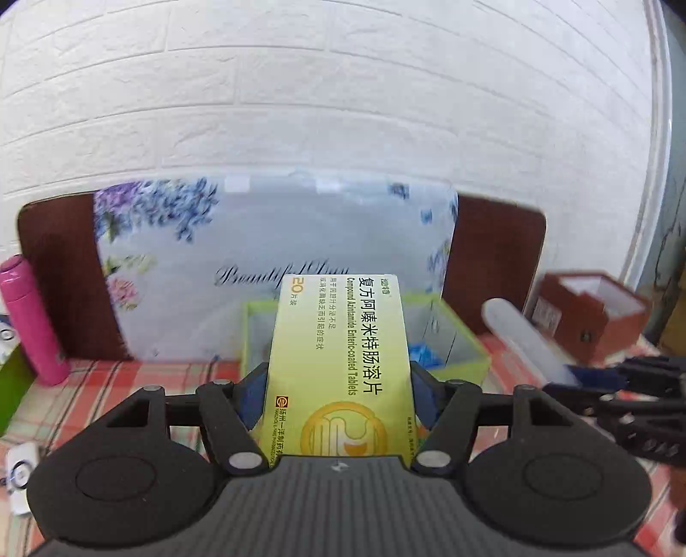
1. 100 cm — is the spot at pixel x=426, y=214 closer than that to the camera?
yes
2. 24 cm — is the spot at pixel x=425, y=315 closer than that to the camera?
no
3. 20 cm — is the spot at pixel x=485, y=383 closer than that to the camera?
no
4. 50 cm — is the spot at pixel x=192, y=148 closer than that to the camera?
yes
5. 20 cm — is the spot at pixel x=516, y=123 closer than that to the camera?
no
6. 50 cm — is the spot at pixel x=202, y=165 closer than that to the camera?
yes
